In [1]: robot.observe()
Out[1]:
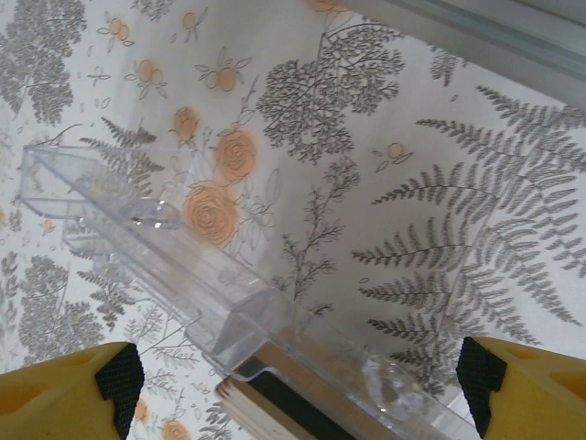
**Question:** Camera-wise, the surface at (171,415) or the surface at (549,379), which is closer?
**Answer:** The surface at (549,379)

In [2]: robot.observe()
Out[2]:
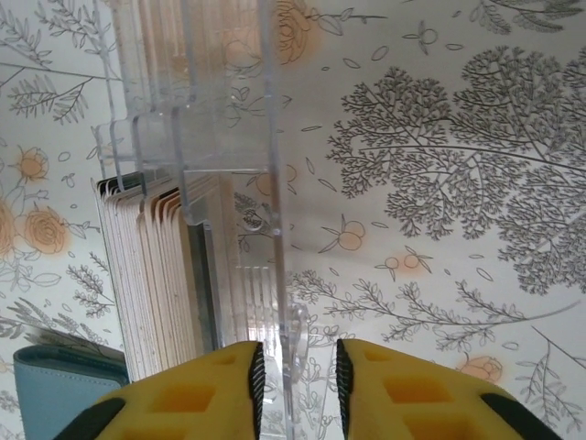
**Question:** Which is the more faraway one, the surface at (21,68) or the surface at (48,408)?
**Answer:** The surface at (48,408)

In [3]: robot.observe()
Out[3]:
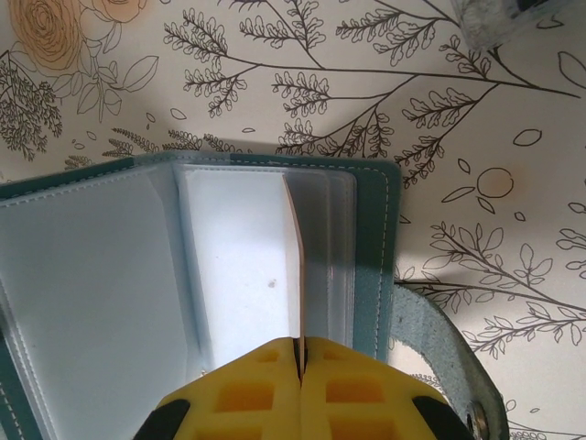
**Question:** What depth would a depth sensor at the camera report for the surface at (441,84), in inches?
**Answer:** ~3.8 inches

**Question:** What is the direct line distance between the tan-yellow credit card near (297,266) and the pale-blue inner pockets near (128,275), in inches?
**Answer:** ~2.2 inches

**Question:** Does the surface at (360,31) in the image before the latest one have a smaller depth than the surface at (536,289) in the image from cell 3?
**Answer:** No

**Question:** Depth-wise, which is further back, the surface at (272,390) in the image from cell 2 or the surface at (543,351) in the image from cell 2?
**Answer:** The surface at (272,390) in the image from cell 2

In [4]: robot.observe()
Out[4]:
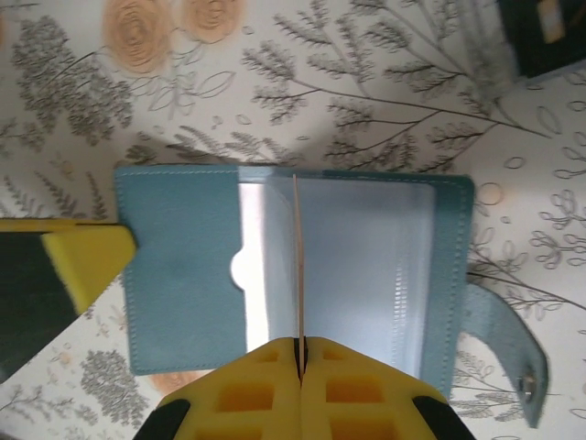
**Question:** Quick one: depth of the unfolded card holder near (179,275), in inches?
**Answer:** ~6.9 inches

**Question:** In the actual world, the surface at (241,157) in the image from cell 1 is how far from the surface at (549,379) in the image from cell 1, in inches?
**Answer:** ~6.8 inches

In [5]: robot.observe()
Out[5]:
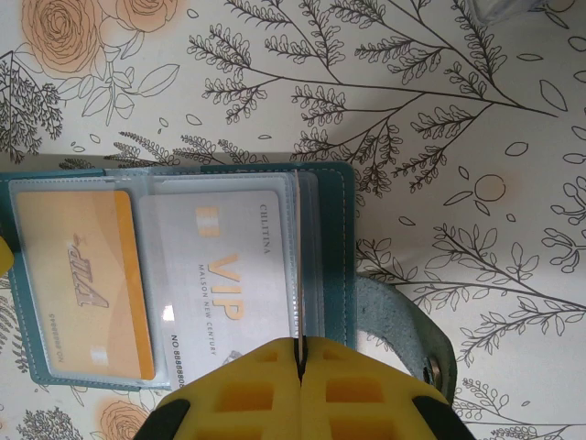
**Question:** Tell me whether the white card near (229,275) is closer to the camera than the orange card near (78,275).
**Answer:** Yes

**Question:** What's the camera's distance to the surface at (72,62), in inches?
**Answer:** ~5.7 inches

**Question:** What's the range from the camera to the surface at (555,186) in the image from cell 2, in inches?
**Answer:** ~5.9 inches

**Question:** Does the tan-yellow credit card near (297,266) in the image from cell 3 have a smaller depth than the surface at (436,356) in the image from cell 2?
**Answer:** Yes

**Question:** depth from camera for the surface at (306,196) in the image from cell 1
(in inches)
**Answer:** ~7.6 inches

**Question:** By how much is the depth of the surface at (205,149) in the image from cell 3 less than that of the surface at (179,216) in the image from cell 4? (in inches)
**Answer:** 1.5 inches

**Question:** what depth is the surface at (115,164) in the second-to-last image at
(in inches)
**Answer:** ~7.6 inches

